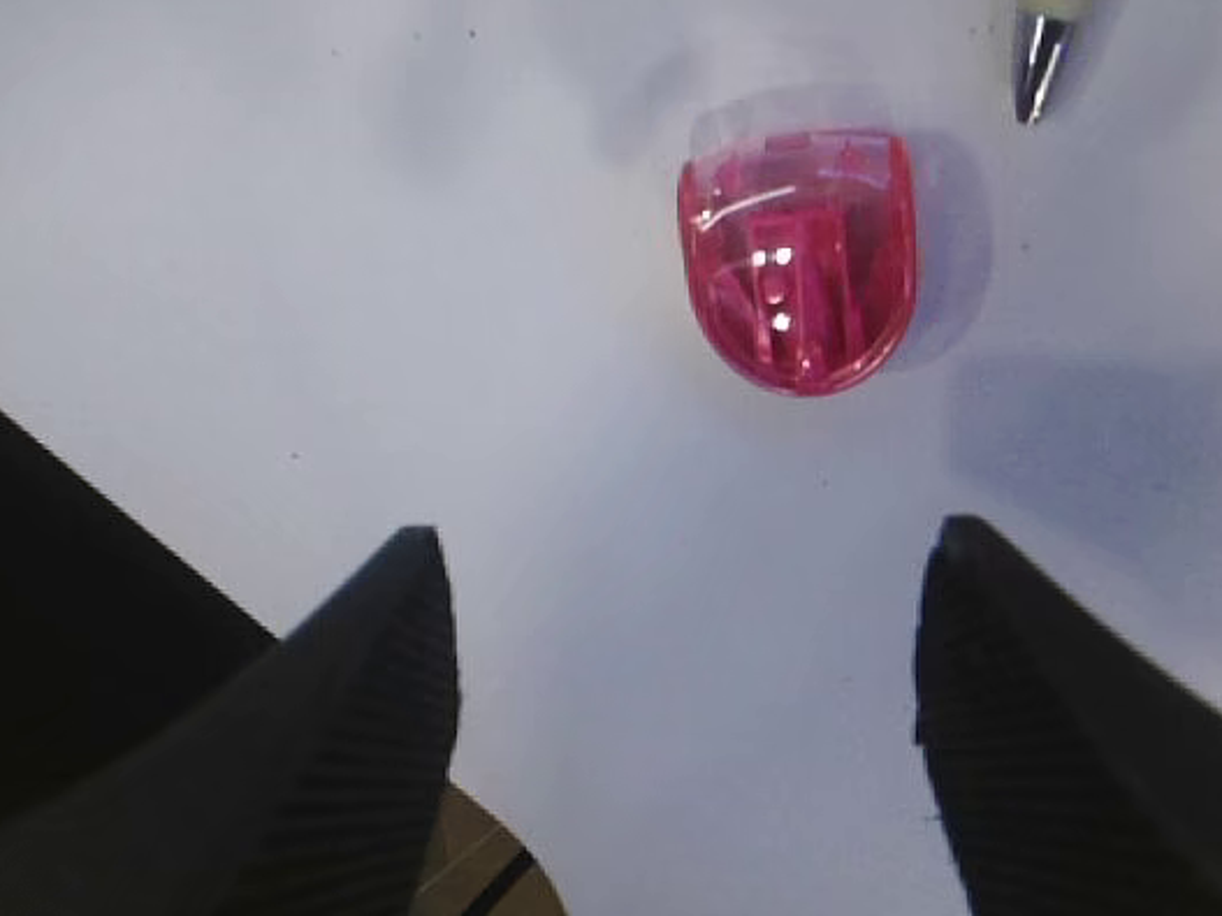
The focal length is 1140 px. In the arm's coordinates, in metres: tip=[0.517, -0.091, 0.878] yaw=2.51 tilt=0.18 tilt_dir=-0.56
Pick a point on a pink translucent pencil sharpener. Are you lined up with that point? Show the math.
Pink translucent pencil sharpener: pixel (794, 219)
Going straight down, the gripper lands at: (742, 303)
Error right in the image ≈ 0.008 m
Error up in the image ≈ 0.013 m
Image right, in the arm's axes = (cos(yaw), sin(yaw)) = (cos(2.51), sin(2.51)) = (-0.807, 0.590)
Image up, in the arm's axes = (-sin(yaw), cos(yaw)) = (-0.590, -0.807)
Move = error right × image right + error up × image up = 0.008 × (-0.807, 0.590) + 0.013 × (-0.590, -0.807) = (-0.014, -0.006) m
Target = tip + move = (0.517, -0.091) + (-0.014, -0.006) = (0.503, -0.097) m
Length of the move = √((-0.014)² + (-0.006)²) = 0.015 m
Lined up (within 0.02 m)? 0.015 < 0.02, so yes
